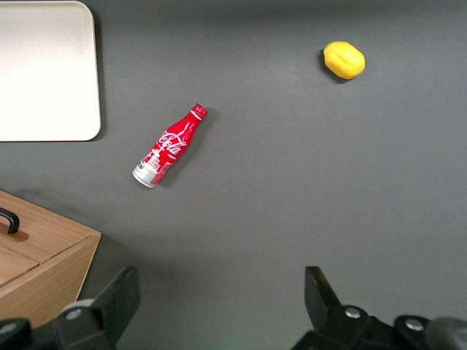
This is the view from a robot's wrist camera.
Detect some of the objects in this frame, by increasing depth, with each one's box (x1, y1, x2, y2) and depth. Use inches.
- wooden box: [0, 191, 101, 327], 16.7 in
- yellow lemon: [323, 41, 365, 79], 20.2 in
- red Coca-Cola bottle: [133, 104, 207, 187], 20.7 in
- white tray: [0, 1, 101, 141], 22.5 in

